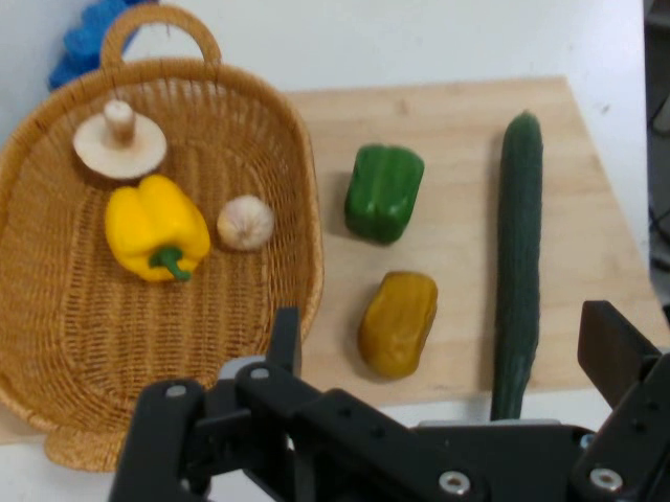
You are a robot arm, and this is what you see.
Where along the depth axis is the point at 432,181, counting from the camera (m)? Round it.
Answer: 0.63
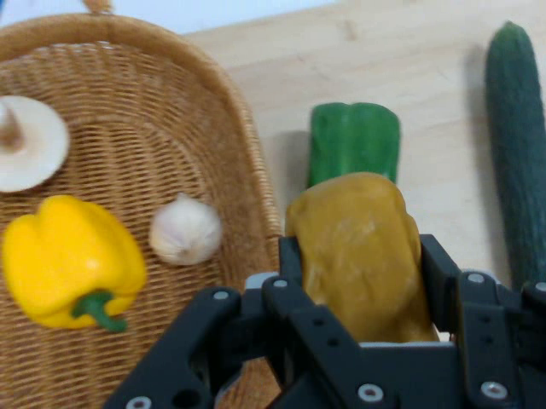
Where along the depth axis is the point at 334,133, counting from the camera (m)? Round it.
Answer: 0.35
